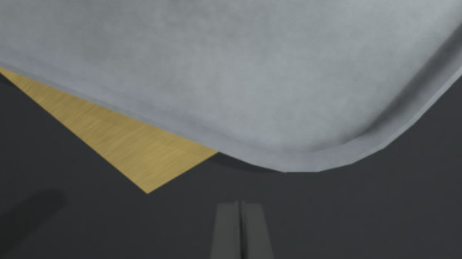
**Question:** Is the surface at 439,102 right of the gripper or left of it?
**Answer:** right

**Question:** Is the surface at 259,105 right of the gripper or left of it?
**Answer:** right

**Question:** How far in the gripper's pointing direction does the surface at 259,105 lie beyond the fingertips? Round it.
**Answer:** 10cm along the approach axis.

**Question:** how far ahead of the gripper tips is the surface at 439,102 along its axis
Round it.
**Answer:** Still 10cm.

